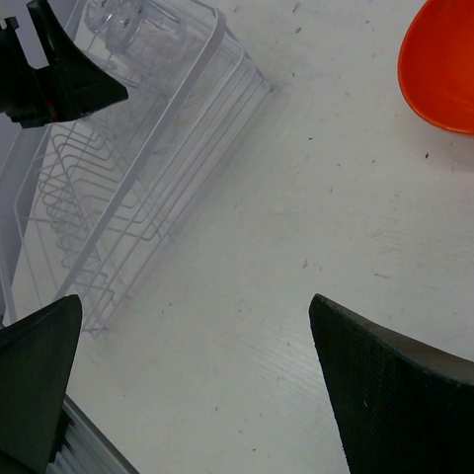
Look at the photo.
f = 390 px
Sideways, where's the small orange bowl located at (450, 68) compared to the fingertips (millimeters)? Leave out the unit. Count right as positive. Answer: 161
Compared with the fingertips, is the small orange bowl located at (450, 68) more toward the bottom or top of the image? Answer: top
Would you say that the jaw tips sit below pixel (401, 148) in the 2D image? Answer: yes
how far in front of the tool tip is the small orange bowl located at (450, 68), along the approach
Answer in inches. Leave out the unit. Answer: 6.2
